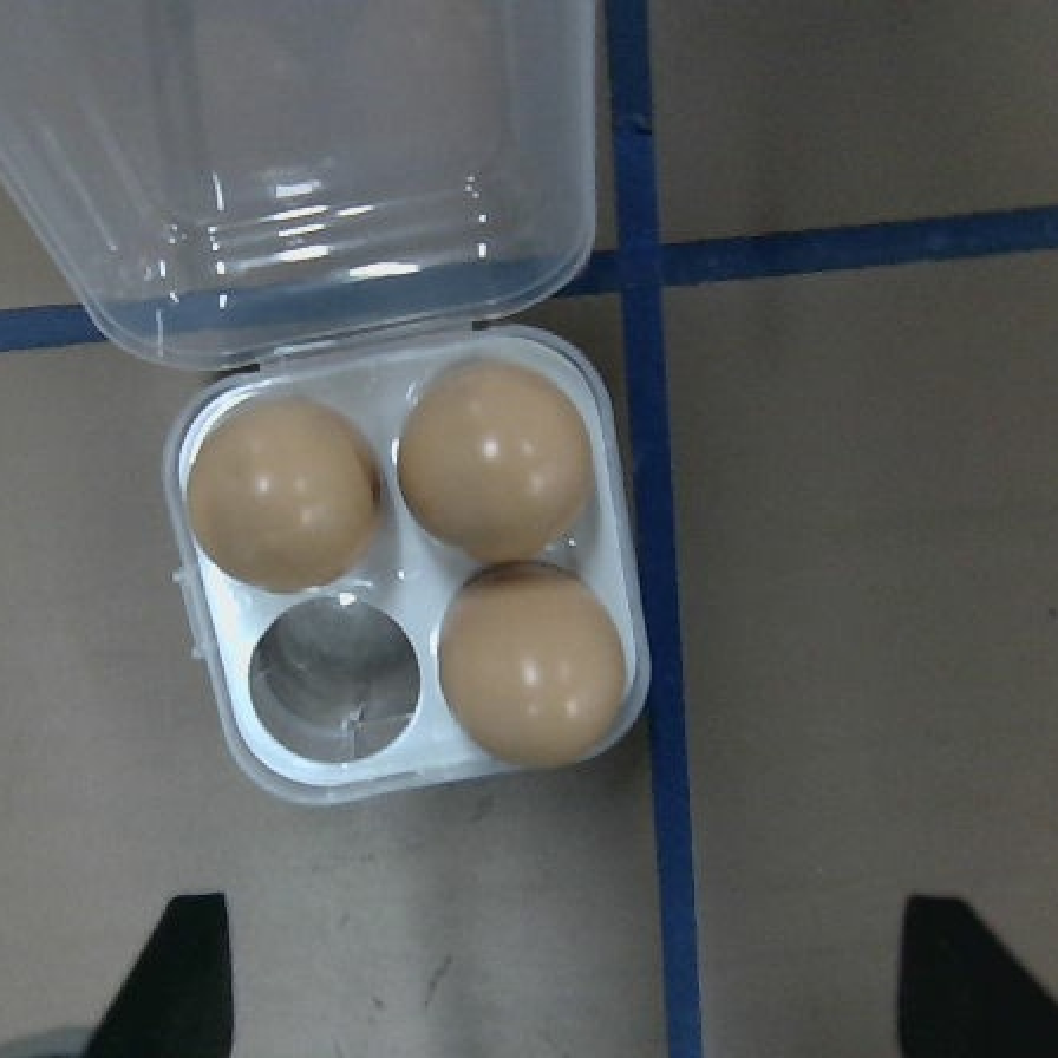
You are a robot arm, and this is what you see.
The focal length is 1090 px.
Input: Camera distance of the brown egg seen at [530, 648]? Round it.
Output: Its depth is about 9 in.
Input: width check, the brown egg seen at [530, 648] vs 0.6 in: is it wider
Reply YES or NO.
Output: YES
